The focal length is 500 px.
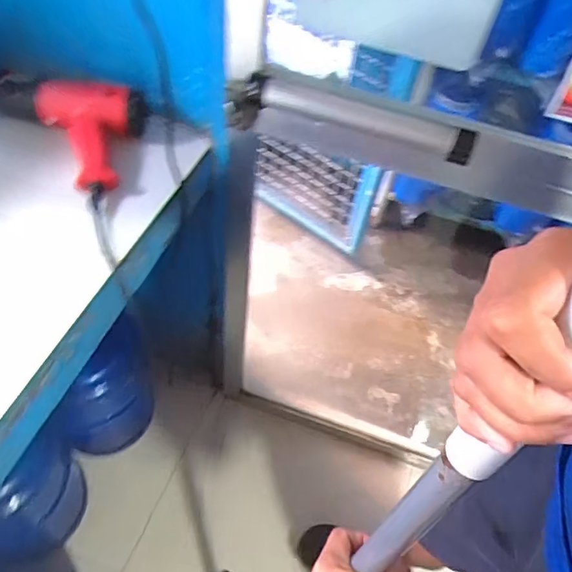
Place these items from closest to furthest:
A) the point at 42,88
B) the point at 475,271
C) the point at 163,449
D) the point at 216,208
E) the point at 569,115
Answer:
1. the point at 569,115
2. the point at 42,88
3. the point at 216,208
4. the point at 163,449
5. the point at 475,271

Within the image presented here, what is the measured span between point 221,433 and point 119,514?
1.065ft

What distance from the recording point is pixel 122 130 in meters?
0.781

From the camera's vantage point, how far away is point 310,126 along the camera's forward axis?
0.694 metres

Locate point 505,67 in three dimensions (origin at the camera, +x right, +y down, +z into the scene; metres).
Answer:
(0.705, -0.701, 1.596)

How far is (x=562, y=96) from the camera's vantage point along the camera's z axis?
23.22 inches

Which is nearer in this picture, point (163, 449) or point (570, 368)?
point (570, 368)

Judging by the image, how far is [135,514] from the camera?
1257 mm

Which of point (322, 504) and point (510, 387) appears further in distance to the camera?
point (322, 504)

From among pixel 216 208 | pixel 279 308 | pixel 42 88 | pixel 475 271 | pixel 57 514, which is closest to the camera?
pixel 42 88

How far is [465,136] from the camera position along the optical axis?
2.004ft

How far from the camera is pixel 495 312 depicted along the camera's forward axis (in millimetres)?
190

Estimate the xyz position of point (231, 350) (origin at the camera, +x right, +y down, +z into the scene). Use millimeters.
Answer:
(-166, 197, 1512)

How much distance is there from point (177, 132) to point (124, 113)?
12.8 cm

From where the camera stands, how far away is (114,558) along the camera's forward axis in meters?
1.194

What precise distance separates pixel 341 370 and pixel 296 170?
806 mm

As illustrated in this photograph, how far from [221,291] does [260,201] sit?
1.092 m

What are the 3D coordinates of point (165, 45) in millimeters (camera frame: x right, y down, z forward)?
(-174, -347, 718)

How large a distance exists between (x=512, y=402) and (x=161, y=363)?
114.4 centimetres

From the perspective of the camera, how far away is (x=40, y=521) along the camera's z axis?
3.471ft

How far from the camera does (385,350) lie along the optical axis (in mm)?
1742

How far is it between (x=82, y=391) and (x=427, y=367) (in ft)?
3.626

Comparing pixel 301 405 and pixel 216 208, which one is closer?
pixel 216 208
